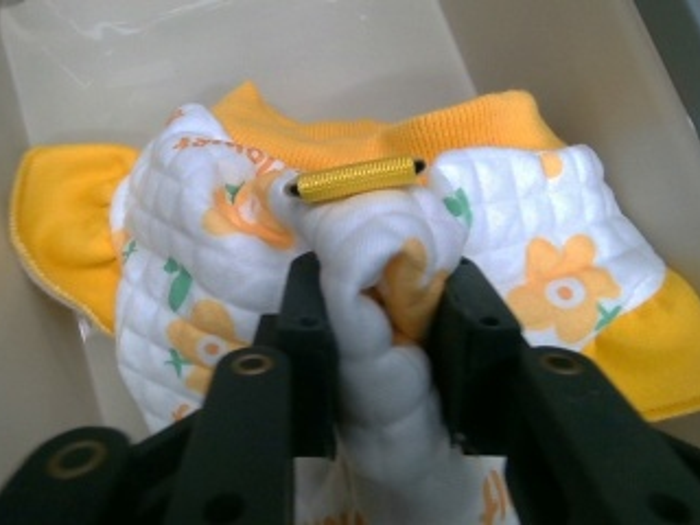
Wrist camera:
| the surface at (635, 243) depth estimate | 13.0 cm |
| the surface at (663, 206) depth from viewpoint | 13.1 cm |
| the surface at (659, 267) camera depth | 13.0 cm |
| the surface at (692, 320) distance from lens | 12.6 cm |
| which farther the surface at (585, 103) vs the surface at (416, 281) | the surface at (585, 103) |
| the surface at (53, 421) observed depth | 13.4 cm |
